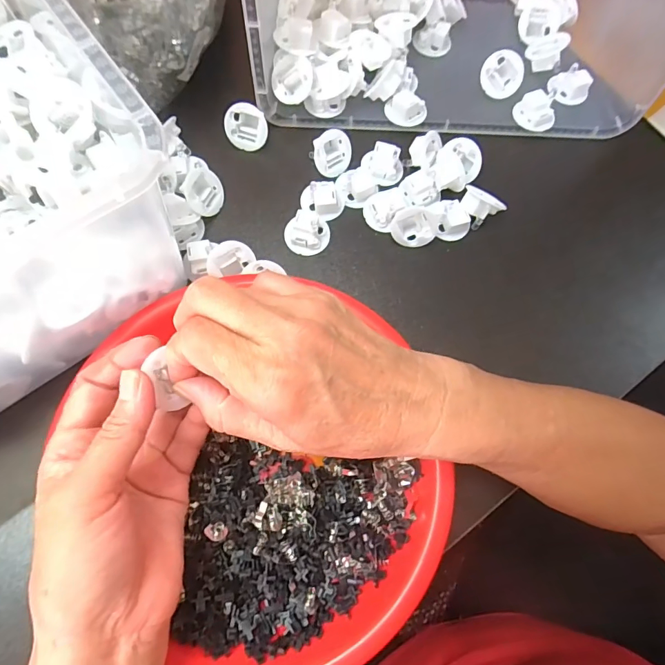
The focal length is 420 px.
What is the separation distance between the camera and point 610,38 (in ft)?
1.077

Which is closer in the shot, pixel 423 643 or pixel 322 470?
pixel 322 470

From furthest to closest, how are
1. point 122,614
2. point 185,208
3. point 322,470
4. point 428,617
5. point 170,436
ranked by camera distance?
point 428,617, point 185,208, point 322,470, point 170,436, point 122,614

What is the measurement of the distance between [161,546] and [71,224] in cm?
17.6

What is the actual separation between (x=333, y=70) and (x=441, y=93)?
0.095 metres

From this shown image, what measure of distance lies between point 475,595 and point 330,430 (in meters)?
0.411

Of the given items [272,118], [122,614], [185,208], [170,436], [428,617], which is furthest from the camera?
[428,617]

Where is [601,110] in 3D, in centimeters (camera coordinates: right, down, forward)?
(21.8, -18.0, 33.7)

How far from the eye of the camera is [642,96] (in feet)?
1.037

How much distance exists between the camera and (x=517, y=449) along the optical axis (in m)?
0.207

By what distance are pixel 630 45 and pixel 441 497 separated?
0.360 meters

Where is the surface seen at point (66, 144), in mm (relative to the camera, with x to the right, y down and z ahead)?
(-147, -104, 232)

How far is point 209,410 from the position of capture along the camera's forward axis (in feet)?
0.642

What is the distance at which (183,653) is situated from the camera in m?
0.222

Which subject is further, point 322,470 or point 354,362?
point 322,470

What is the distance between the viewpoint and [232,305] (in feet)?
0.580

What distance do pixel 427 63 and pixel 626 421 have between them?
31.8cm

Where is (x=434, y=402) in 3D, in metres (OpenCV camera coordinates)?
(0.049, 0.033, 0.197)

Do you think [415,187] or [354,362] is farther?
[415,187]

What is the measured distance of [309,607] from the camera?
0.231 metres

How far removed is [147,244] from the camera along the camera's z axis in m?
0.253

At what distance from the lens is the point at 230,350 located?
172 millimetres

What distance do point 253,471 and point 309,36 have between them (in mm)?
301
